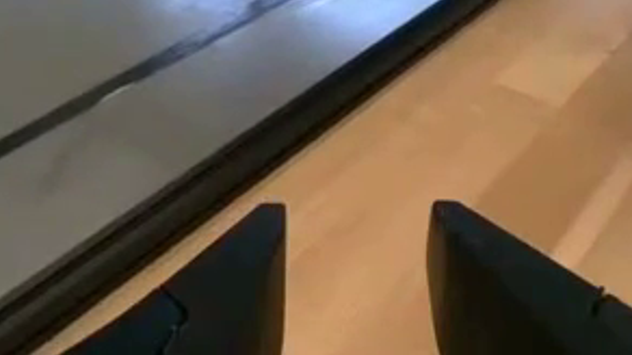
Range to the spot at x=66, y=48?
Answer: 2158 millimeters.
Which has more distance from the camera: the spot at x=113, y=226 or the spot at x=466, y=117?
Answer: The spot at x=466, y=117.
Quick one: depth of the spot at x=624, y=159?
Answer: 406 millimeters.
